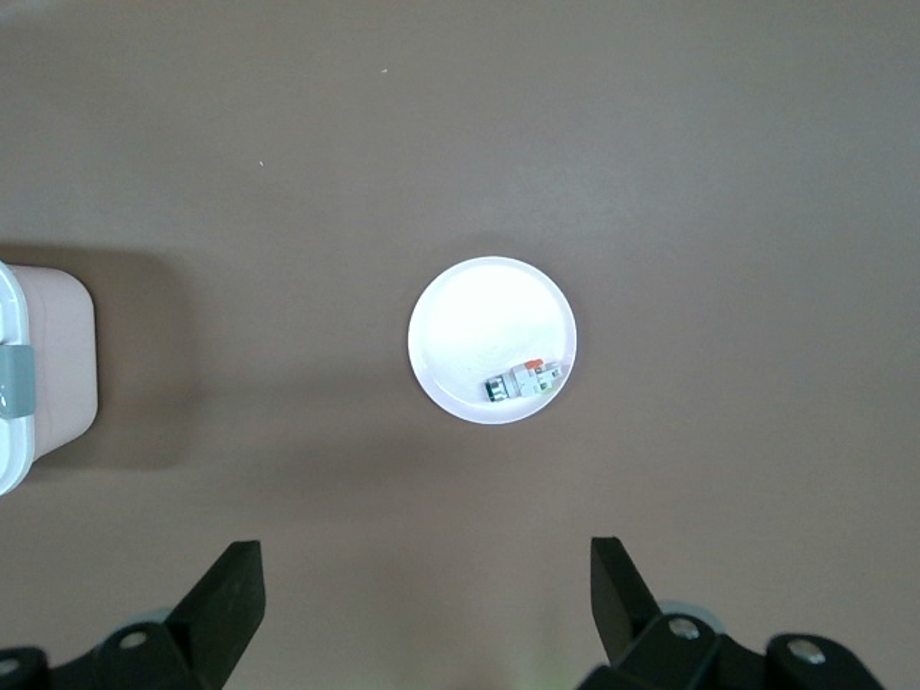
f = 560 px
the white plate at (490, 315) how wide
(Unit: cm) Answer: 18.4 cm
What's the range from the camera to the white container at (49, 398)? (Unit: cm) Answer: 54.0 cm
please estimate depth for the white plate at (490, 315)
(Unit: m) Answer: 0.619 m
